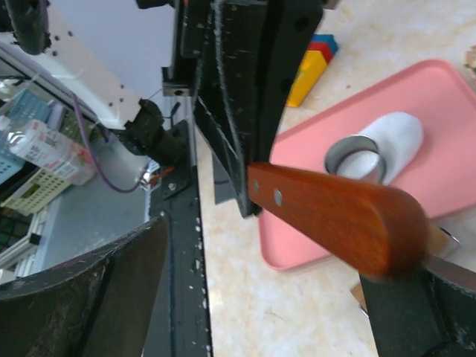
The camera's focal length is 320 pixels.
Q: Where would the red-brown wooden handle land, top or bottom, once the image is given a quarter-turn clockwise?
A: bottom
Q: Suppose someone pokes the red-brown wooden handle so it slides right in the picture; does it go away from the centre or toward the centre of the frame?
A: away from the centre
